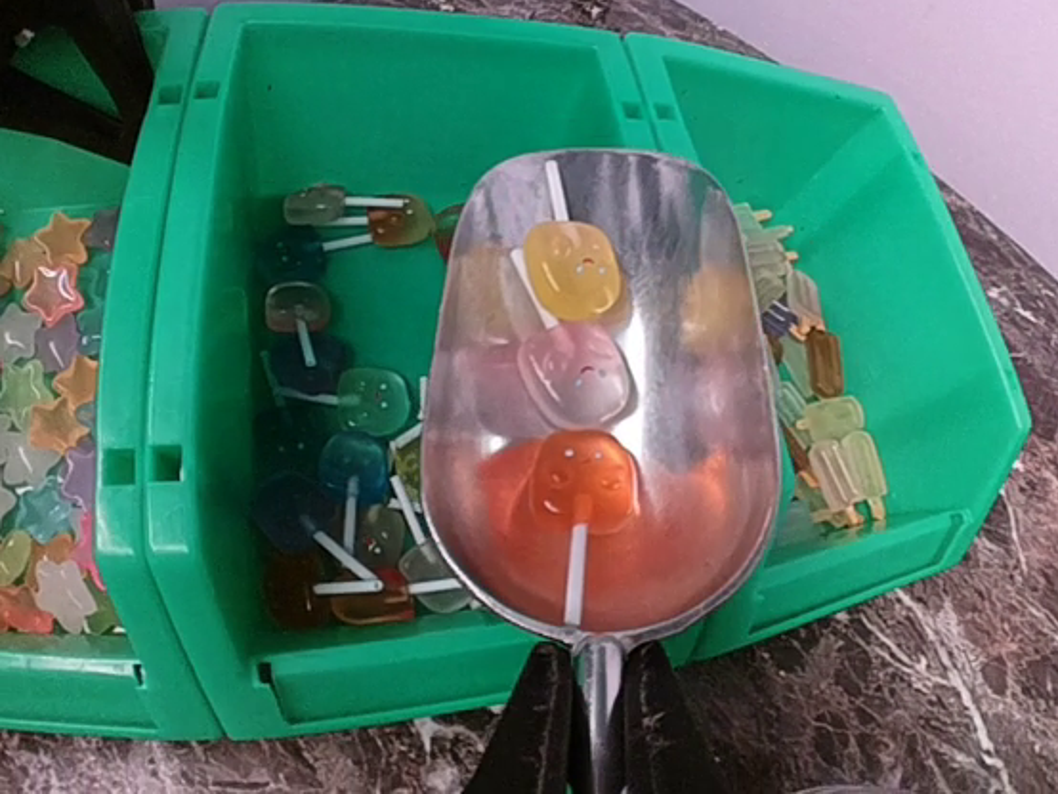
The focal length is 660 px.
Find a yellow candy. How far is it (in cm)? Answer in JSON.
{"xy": [570, 254], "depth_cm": 12.6}
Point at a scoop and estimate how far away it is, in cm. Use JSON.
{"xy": [677, 531], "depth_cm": 10.0}
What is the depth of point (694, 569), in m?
0.10
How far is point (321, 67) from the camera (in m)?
0.17
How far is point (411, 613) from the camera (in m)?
0.15
